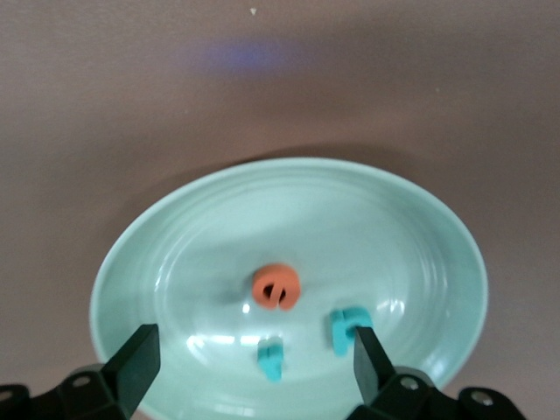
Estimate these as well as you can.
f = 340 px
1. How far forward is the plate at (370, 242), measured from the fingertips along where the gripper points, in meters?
approx. 0.014 meters
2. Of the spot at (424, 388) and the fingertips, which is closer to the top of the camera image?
the fingertips
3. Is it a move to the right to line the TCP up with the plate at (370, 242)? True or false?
true
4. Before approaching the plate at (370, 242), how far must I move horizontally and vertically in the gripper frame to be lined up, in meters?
0.056 meters to the right, 0.042 meters up
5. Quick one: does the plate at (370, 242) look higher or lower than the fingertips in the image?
higher
